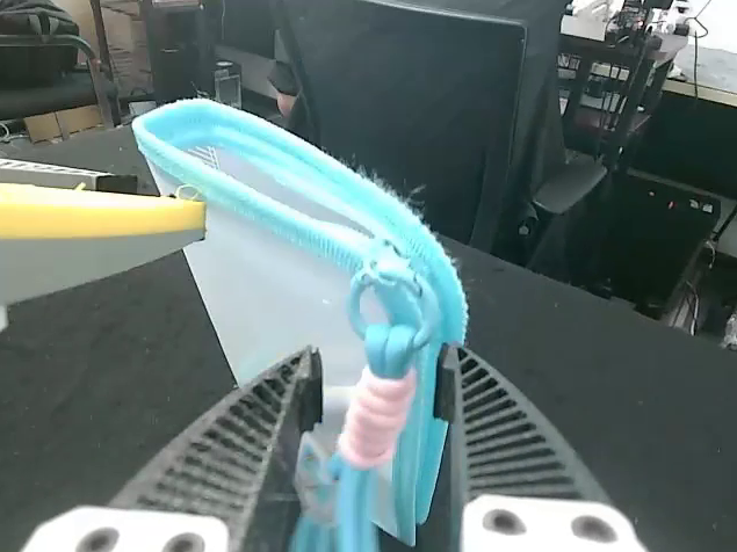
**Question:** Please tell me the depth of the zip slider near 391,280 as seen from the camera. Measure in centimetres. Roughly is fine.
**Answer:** 14 centimetres.

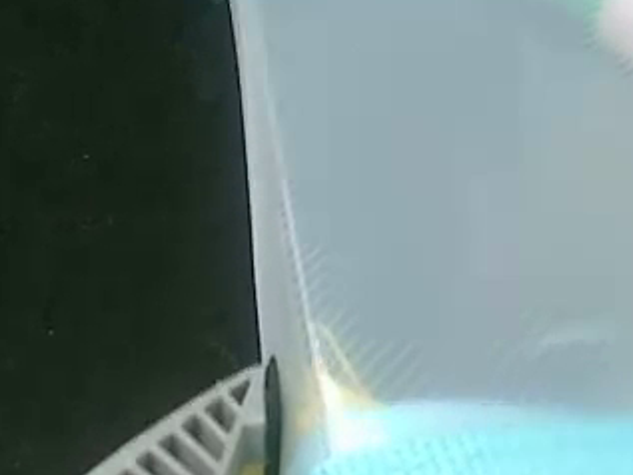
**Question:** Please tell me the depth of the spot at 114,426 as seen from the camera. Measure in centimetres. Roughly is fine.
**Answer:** 23 centimetres.

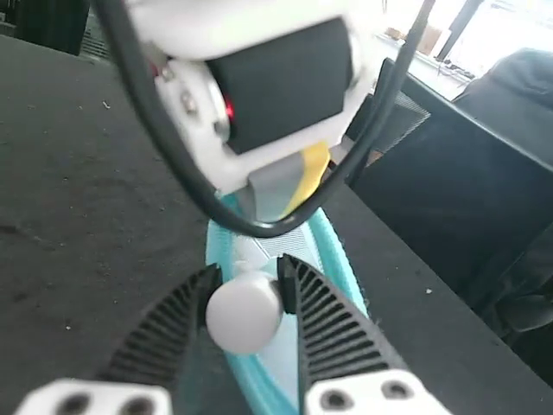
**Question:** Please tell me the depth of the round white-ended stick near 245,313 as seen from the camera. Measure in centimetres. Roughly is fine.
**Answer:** 12 centimetres.

